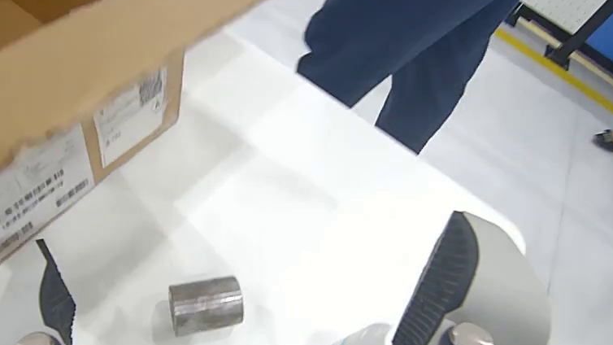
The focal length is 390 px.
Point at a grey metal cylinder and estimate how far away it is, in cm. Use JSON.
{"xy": [212, 303], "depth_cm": 25.9}
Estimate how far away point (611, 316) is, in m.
1.116
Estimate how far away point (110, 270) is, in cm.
30.3
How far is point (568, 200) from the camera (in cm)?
132.1
